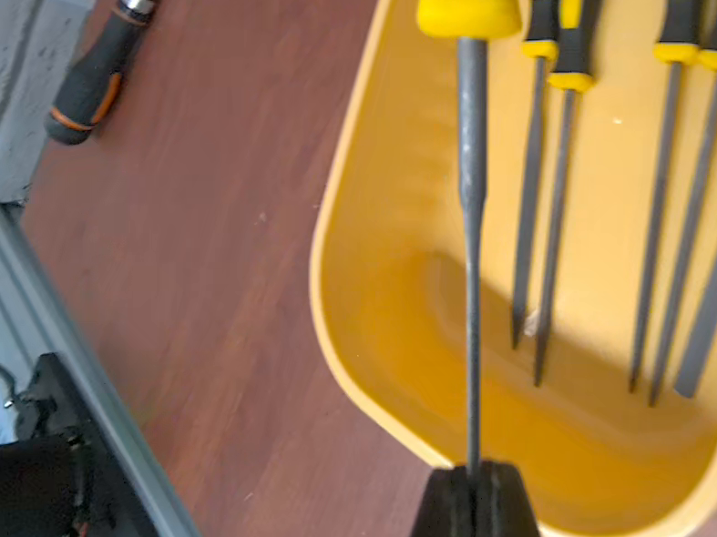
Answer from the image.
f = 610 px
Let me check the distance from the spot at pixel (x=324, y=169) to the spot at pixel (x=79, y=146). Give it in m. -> Estimated: 0.311 m.
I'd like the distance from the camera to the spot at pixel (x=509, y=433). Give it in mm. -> The spot at pixel (x=509, y=433) sits about 226 mm away.
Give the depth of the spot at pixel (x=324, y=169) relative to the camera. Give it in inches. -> That's 13.7 in.
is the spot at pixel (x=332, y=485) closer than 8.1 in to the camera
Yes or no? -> no
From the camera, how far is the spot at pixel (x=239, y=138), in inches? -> Close to 16.0 in.
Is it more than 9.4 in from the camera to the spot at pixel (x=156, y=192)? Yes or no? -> yes
